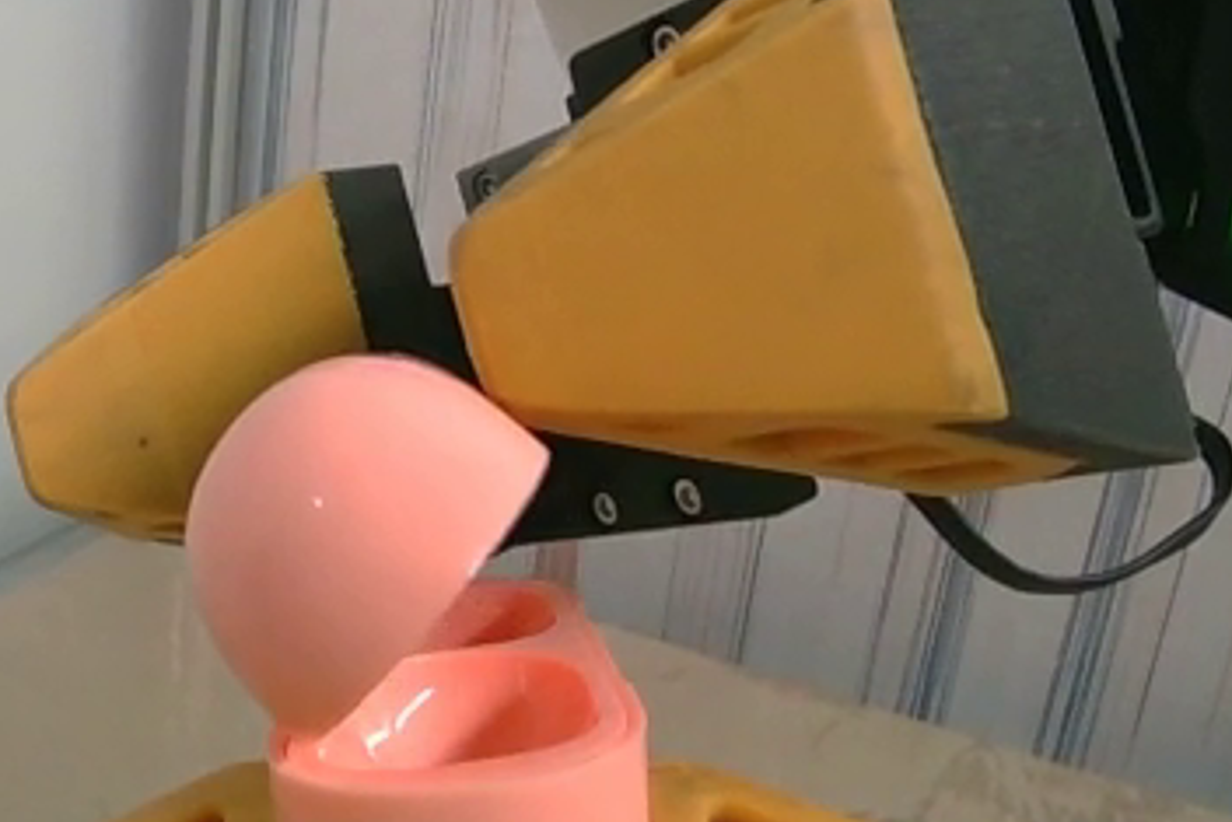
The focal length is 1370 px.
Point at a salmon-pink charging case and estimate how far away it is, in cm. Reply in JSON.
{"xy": [460, 771], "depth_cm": 6.9}
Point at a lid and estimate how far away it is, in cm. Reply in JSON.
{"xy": [369, 480], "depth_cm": 7.4}
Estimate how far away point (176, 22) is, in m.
0.890
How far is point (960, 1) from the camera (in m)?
0.110
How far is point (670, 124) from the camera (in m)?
0.102
